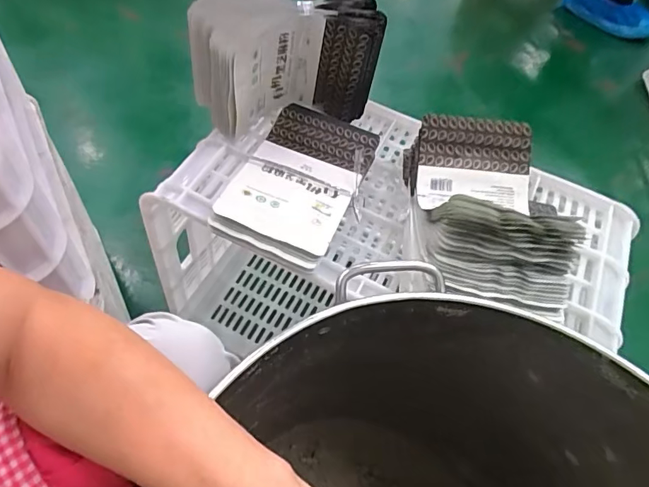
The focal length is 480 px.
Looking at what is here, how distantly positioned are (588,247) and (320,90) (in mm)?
410

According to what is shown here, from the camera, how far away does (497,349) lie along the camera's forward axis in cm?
48.5

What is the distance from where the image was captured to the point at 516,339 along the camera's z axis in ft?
1.49

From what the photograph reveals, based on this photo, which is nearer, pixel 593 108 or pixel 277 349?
pixel 277 349

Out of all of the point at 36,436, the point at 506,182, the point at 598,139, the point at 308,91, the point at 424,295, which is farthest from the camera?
the point at 598,139

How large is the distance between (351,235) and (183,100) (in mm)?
899

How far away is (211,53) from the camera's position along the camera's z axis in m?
0.57

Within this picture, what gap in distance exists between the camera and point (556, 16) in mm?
1853

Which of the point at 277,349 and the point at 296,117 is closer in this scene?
the point at 277,349

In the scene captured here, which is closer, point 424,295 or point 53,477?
point 53,477

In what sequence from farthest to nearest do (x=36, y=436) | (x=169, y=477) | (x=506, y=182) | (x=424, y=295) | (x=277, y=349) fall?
(x=506, y=182) → (x=424, y=295) → (x=277, y=349) → (x=36, y=436) → (x=169, y=477)

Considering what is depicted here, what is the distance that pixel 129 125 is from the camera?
1.29 m

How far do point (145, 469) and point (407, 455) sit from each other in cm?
65.2

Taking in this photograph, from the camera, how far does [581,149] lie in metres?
1.46

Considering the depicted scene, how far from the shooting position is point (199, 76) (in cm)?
63.4

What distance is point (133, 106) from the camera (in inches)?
51.69

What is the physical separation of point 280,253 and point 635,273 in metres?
1.04

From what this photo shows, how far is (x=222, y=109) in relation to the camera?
0.66 m

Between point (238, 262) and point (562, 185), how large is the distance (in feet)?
1.94

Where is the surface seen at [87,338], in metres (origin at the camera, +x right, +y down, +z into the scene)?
(-0.152, 0.061, 0.298)

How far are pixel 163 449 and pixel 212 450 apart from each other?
0.03 m

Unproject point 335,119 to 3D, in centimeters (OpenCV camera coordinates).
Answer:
(1.3, -17.5, 67.9)

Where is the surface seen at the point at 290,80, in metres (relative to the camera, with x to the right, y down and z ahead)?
(-0.050, -0.227, 0.670)
